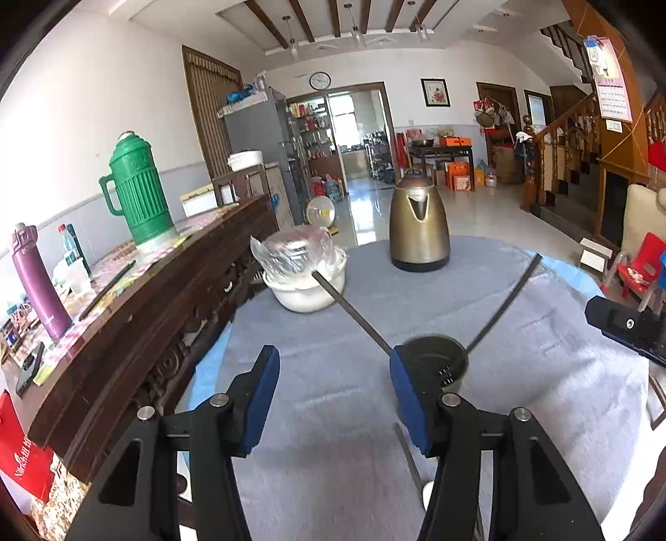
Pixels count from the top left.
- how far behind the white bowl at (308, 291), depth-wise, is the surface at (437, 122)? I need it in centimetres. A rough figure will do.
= 312
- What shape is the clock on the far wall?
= Round
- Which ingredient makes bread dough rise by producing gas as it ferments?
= Yeast
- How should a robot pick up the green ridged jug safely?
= Grip its handle and keep it upright
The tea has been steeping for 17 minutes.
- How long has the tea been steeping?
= 17 minutes
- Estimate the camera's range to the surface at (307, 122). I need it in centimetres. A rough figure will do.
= 388
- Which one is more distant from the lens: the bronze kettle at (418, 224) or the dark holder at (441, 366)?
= bronze kettle
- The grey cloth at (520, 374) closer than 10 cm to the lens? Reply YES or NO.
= NO
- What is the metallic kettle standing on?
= The table with the grey cloth
